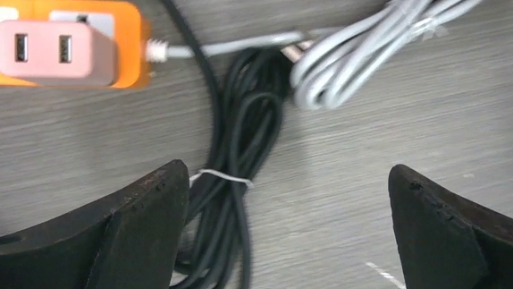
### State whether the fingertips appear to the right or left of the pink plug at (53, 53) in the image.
Right

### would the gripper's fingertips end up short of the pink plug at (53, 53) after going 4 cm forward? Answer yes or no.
Yes

